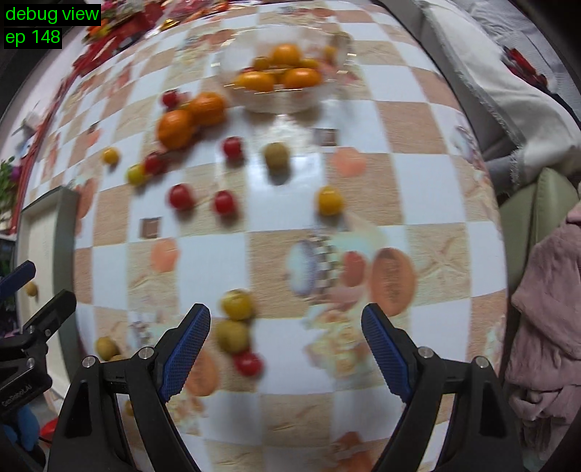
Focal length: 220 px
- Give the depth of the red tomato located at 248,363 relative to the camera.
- About 14.3 centimetres.
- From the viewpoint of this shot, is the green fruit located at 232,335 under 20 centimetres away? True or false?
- True.
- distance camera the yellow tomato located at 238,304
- About 14.7 centimetres.
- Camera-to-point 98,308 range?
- About 17.4 centimetres.
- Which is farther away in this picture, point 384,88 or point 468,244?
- Point 384,88.
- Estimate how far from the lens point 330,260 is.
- About 16.3 centimetres.
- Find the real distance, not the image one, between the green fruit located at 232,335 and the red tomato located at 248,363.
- About 2.4 centimetres.
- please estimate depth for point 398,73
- About 17.3 centimetres.
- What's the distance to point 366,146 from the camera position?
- About 17.2 centimetres.
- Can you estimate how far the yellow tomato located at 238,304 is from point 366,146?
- About 16.6 centimetres.
